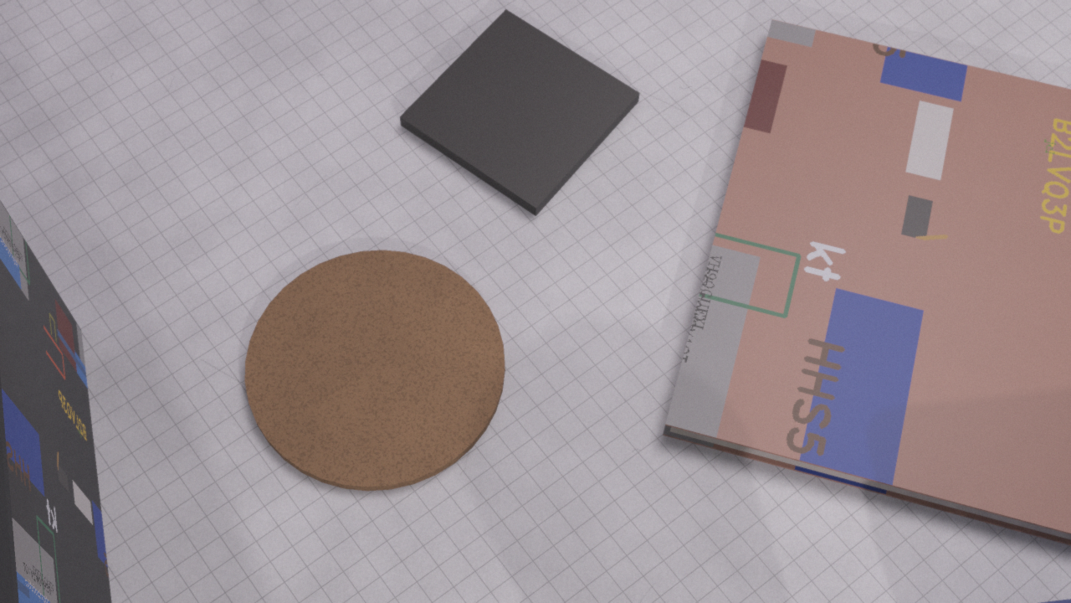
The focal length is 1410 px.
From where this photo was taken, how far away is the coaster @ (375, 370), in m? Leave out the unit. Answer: 0.463
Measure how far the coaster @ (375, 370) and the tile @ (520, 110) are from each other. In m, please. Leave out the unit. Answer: 0.113
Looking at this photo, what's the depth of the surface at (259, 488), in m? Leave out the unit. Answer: 0.448
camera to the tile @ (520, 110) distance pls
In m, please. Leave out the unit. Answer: 0.509
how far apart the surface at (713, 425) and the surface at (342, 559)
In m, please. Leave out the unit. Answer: 0.124
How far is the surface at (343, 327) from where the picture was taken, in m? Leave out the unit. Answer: 0.470
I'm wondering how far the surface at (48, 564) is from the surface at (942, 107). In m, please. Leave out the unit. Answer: 0.338
